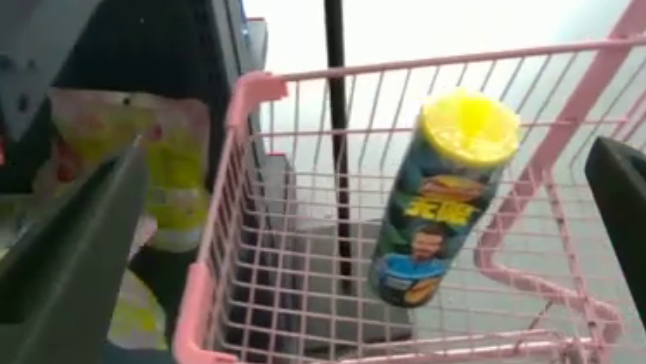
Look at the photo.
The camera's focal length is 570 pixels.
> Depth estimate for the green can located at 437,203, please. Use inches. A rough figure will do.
16 inches
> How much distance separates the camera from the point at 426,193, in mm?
403 millimetres
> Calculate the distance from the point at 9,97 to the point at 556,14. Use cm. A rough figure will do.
189 centimetres
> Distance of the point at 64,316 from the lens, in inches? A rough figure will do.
3 inches
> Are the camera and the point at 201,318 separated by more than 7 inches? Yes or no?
yes
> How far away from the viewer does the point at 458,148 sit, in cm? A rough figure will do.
36 centimetres
